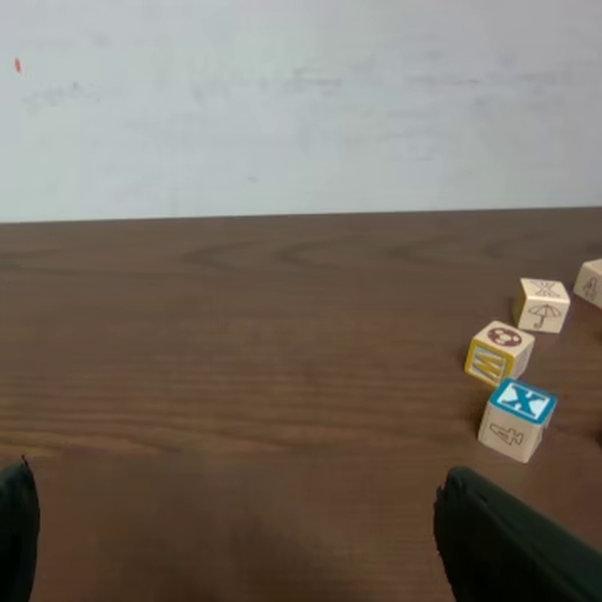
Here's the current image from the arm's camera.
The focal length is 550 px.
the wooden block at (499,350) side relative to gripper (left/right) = right
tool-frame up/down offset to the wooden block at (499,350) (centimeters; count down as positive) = 11
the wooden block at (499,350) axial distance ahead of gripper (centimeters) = 23
